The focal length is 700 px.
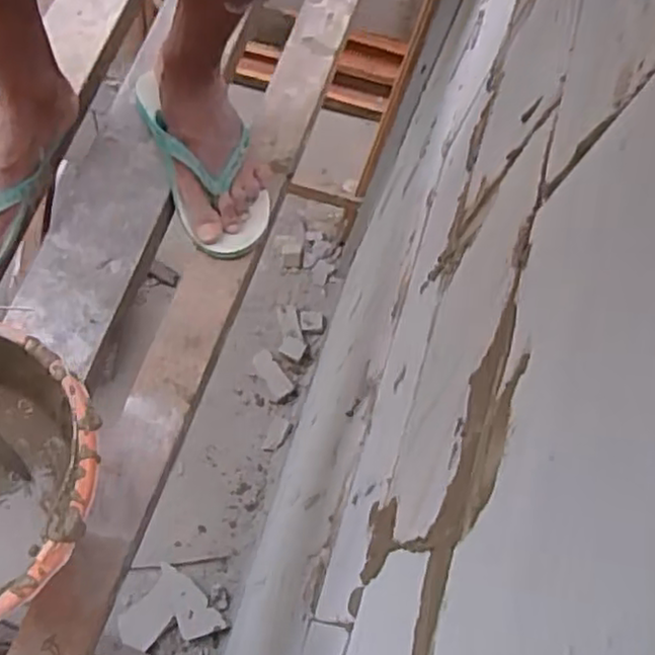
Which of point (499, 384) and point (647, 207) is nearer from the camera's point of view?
point (647, 207)

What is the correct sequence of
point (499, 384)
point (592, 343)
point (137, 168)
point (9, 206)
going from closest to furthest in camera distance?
point (592, 343) → point (499, 384) → point (9, 206) → point (137, 168)

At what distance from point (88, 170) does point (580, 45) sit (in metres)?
0.550

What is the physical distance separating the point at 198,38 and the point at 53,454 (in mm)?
444

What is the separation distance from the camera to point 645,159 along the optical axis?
31.6cm

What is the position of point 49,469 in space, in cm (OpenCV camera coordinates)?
(-24.9, 12.7, 57.7)

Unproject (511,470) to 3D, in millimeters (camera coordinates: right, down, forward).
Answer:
(79, 66, 333)

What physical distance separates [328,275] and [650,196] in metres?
2.614

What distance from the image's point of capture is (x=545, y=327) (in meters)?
0.351

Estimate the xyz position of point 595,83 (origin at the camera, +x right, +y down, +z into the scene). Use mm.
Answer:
(137, -128, 423)

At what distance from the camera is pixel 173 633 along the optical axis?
230.7 centimetres

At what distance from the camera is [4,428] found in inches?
23.06

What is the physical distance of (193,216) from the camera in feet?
2.629

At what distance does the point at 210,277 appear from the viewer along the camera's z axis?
79.3 centimetres

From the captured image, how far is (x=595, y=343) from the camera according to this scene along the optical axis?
294mm

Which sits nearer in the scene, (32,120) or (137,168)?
(32,120)

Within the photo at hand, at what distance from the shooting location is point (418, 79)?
1844 mm

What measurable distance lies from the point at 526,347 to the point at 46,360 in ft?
1.182

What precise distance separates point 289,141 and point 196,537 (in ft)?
6.372

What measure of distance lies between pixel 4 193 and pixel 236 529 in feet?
6.686

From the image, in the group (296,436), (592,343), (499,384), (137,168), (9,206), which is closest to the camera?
(592,343)

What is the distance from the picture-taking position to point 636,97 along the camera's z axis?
1.160ft

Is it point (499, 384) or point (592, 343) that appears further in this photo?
point (499, 384)
